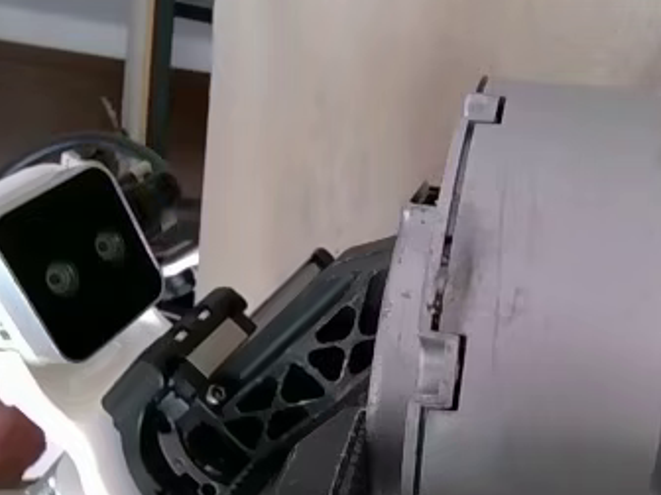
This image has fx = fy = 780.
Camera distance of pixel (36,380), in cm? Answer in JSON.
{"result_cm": 18.0}

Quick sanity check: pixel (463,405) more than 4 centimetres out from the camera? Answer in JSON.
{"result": true}

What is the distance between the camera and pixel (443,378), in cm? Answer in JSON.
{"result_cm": 7.9}

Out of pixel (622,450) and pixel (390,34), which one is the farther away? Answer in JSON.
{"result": "pixel (390,34)"}

